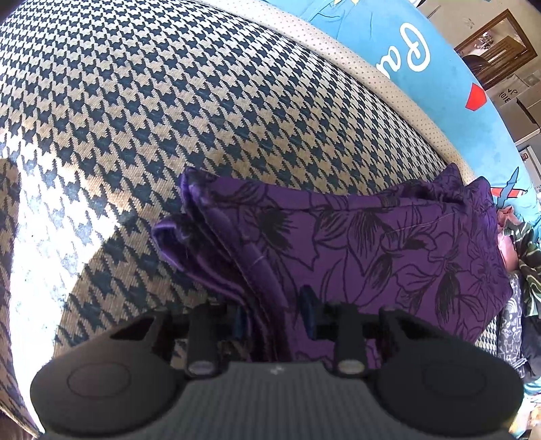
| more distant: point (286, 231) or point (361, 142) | point (361, 142) |
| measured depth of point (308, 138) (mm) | 247 |
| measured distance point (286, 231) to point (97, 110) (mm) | 185 |
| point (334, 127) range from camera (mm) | 271 |
